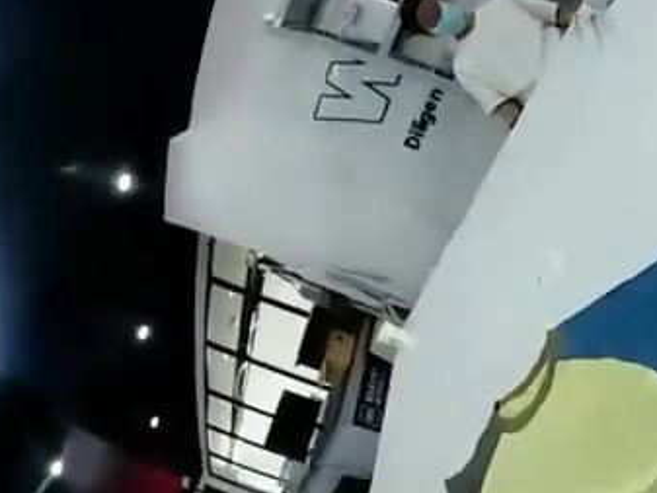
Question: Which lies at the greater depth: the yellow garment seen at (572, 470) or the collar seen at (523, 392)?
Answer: the collar

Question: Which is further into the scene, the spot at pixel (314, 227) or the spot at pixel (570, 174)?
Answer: the spot at pixel (314, 227)

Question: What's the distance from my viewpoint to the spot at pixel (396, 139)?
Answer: 2.725 metres

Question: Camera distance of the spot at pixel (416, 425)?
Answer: 0.763 metres

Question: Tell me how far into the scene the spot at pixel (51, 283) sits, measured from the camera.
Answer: 2.594 metres

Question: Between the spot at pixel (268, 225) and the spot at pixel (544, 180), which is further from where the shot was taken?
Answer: the spot at pixel (268, 225)

